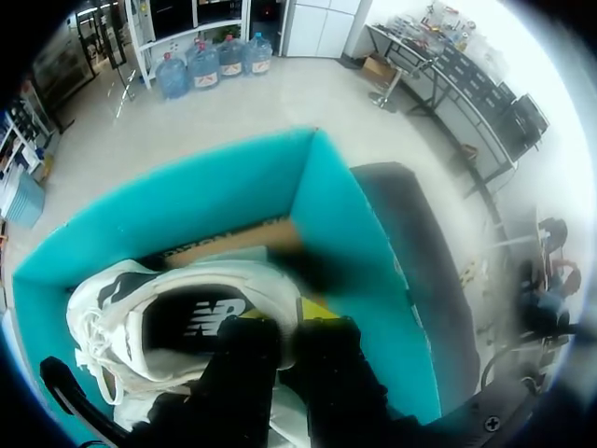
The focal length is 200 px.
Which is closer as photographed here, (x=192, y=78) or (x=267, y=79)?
(x=192, y=78)

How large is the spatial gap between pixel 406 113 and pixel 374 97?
42.6 centimetres

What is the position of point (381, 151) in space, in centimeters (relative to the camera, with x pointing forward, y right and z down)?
(140.3, 72.6, -60.6)

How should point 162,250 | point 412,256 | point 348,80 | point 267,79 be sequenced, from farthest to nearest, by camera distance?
point 348,80 → point 267,79 → point 412,256 → point 162,250

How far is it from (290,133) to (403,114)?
2327mm

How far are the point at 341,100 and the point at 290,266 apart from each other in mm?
1889

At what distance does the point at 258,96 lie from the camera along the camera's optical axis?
1.430m

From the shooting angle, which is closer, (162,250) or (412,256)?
(162,250)

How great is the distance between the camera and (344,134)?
1.398 metres

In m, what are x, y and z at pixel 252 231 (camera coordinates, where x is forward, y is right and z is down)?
(0.243, -0.050, 0.006)

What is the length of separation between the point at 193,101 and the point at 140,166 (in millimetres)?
761

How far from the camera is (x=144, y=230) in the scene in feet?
0.457

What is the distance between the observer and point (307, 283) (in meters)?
0.230

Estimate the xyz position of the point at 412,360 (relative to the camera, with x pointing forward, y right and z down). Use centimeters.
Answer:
(9.6, 8.5, 9.5)

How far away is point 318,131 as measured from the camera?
12.4cm

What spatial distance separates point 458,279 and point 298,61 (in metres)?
2.605

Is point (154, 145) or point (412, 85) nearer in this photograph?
point (154, 145)

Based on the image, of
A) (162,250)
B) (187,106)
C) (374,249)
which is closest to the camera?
(374,249)

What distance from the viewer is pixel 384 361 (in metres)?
0.130

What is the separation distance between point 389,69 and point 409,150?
110.7cm

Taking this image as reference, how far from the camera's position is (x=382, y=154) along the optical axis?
1394mm

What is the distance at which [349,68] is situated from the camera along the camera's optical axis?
189.8 cm

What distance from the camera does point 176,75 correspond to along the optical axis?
3.606 feet
